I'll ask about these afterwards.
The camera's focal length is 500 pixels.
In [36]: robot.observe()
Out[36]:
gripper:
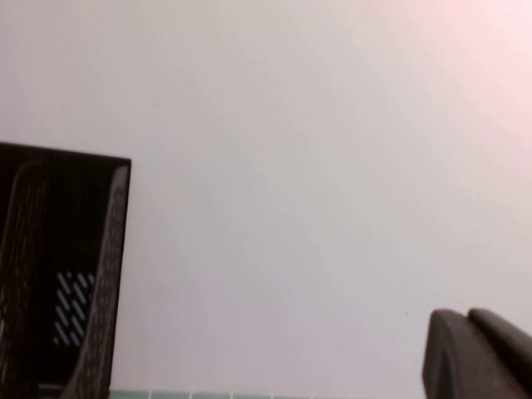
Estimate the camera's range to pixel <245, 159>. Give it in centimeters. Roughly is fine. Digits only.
54

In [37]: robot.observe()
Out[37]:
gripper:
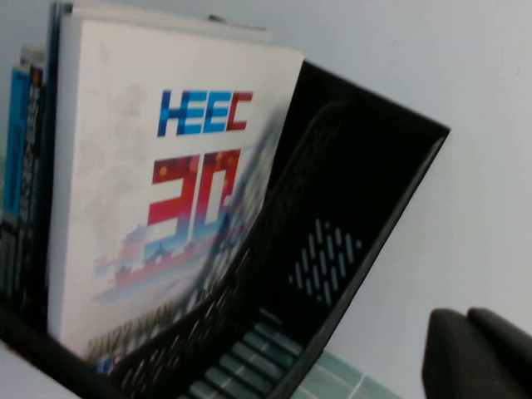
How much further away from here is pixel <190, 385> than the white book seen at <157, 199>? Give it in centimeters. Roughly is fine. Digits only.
9

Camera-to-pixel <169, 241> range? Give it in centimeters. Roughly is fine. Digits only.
42

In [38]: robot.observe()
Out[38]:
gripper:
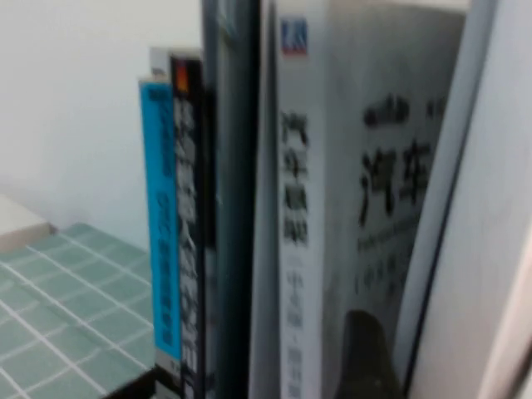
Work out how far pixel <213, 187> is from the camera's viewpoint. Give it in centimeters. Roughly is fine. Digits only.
18

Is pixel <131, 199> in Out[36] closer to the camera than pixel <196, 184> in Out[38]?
no

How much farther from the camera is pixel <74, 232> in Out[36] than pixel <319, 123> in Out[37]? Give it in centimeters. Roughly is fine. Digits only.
10

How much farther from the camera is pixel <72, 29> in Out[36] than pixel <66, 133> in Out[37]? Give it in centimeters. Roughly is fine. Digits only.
23

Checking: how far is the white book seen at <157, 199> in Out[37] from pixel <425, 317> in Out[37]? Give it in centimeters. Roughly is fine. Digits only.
31

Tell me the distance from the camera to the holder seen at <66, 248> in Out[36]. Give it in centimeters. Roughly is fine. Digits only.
52

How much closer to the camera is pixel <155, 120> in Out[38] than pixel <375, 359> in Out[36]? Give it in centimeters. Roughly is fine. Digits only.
38

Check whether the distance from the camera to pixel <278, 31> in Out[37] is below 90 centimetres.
yes

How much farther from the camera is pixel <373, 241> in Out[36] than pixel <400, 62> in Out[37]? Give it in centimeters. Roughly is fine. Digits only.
10

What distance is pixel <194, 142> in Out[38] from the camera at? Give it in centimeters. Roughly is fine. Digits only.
18

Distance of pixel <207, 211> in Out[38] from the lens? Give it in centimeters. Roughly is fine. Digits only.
18

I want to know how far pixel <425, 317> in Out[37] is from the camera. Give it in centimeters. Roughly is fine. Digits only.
52

